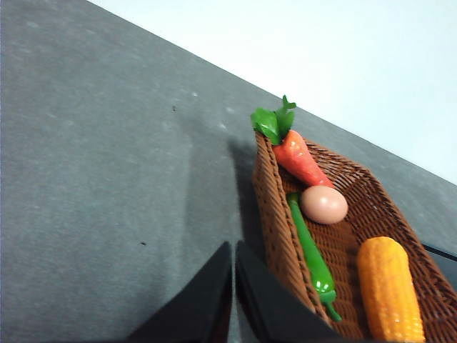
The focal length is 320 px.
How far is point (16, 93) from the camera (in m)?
0.327
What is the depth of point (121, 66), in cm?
48.8
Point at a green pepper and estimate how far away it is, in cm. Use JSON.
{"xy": [321, 275], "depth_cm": 26.2}
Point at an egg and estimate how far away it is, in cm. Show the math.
Location: (323, 204)
Endpoints: (323, 186), (323, 224)
Size in the image = 224 - 186 = 38 px
Actual size: about 4.4 cm
Depth = focal length * actual size / size in the image = 320 * 4.4 / 38 = 37.1 cm
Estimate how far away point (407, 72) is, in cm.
75.1
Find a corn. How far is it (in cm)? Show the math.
Location: (390, 304)
Endpoints: (363, 297), (412, 286)
Size in the image = sqrt((412 - 363)^2 + (297 - 286)^2) = 50 px
Actual size: about 4.3 cm
Depth = focal length * actual size / size in the image = 320 * 4.3 / 50 = 27.5 cm
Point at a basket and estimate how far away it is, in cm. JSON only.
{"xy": [373, 216], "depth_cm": 41.7}
